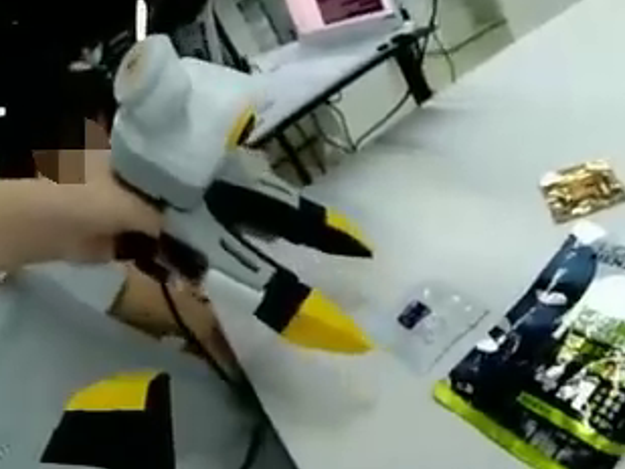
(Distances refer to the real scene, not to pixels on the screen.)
point-to-point distance the spot at (490, 39)–the spot at (383, 346):
358.6 centimeters
foreground pick, the spot at (383, 336) vs the spot at (545, 166):
the spot at (383, 336)
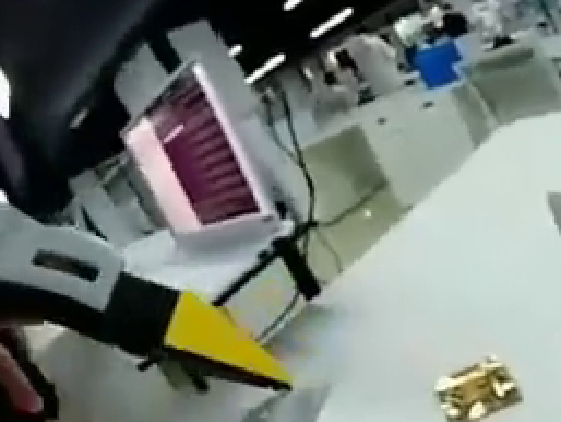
point-to-point distance the spot at (330, 47)–the spot at (182, 213):
505.4 centimeters
foreground pick, the spot at (507, 403) vs the spot at (359, 215):
the spot at (507, 403)
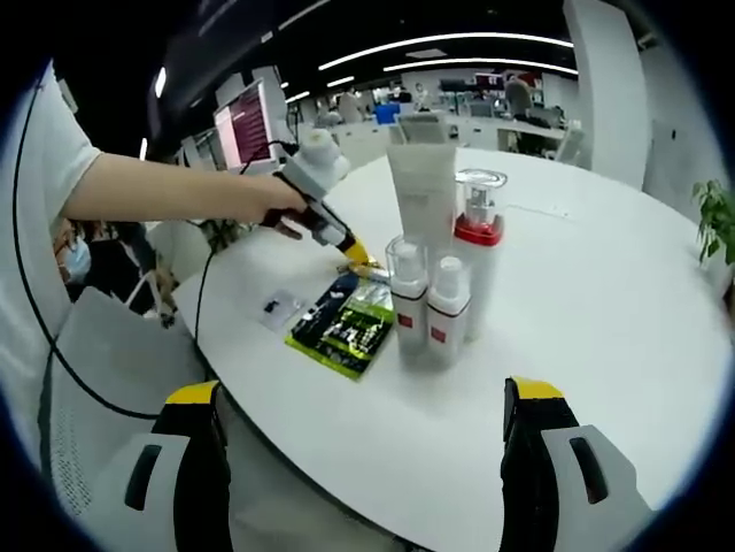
point-to-point distance the spot at (412, 483)–the spot at (412, 453):
2.8 centimeters
foreground pick, the spot at (351, 412) vs the spot at (257, 354):
the spot at (351, 412)
